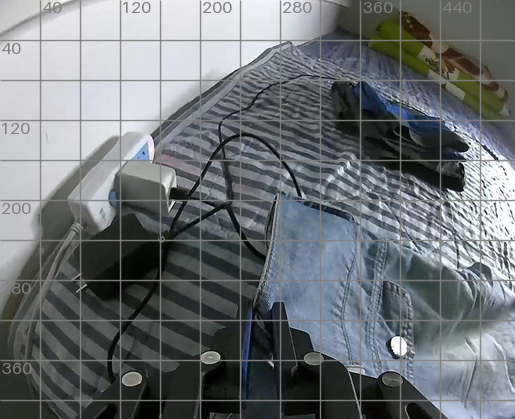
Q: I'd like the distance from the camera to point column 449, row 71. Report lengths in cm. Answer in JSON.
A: {"answer_cm": 92.6}
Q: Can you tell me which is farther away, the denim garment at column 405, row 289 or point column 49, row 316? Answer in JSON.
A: {"answer": "denim garment at column 405, row 289"}
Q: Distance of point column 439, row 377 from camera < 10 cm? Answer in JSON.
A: {"answer": false}
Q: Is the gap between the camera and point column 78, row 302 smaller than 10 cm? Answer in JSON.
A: {"answer": false}
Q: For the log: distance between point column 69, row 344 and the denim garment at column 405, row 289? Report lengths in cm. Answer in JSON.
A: {"answer_cm": 31.1}
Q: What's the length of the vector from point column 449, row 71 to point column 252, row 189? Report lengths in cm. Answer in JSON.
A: {"answer_cm": 139.6}
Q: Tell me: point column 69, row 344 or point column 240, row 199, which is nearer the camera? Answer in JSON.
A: {"answer": "point column 69, row 344"}
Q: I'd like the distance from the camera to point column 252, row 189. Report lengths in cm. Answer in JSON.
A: {"answer_cm": 28.4}
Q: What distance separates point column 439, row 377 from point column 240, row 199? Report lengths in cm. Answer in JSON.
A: {"answer_cm": 27.8}
